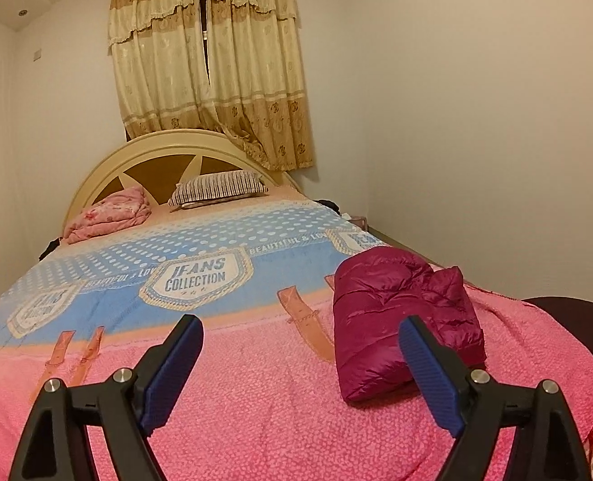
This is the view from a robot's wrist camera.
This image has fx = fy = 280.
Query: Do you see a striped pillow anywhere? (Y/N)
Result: Y
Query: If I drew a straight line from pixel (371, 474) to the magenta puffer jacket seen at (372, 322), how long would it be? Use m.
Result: 0.2m
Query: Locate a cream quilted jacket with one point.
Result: I can't see the cream quilted jacket here.
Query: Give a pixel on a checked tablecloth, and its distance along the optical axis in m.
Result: This image doesn't seem to have a checked tablecloth in it.
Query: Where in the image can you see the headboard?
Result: (160, 156)
